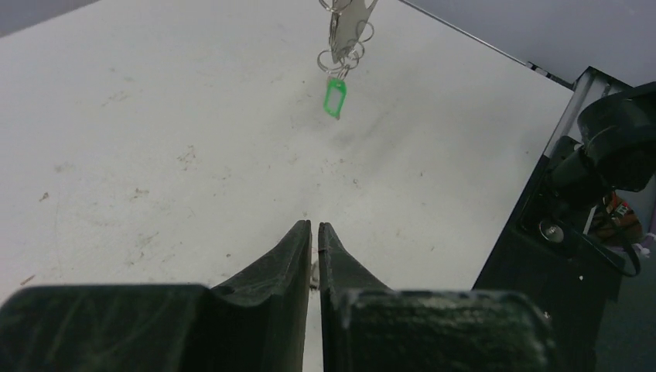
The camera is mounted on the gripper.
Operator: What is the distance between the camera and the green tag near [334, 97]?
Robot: ~48.7 cm
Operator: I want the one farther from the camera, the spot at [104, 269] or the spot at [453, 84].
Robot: The spot at [453, 84]
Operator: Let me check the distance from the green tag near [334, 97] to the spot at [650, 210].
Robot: ~45.7 cm
